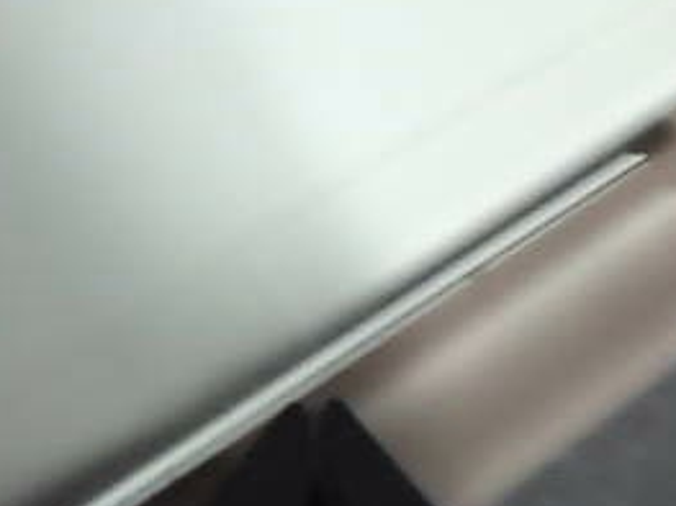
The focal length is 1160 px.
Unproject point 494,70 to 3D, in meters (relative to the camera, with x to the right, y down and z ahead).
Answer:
(0.016, -0.019, 0.118)

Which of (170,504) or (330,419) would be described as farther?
(170,504)

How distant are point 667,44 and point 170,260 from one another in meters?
0.058

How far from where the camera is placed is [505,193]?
0.389 ft

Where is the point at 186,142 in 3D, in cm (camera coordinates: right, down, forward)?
(-1.4, -1.0, 10.9)

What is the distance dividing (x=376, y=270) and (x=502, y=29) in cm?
2.8

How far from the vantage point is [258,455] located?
11.0 centimetres

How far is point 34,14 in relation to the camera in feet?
0.344

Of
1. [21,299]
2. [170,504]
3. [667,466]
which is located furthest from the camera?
[667,466]

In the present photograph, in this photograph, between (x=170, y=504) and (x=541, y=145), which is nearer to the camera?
(x=541, y=145)

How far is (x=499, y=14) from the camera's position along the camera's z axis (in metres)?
0.118

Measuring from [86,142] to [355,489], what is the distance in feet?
0.128

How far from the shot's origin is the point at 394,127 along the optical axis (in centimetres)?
11.5

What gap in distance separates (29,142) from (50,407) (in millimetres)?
24

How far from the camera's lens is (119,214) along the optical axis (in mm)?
107

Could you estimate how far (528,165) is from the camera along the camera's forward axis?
0.120 metres

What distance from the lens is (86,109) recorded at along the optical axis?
0.106 m

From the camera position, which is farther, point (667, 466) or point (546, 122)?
point (667, 466)

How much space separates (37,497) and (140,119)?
1.42 inches

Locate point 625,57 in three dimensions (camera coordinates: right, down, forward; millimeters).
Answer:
(31, -21, 123)

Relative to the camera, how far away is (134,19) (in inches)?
4.23

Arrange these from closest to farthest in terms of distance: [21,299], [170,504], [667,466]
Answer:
[21,299] < [170,504] < [667,466]
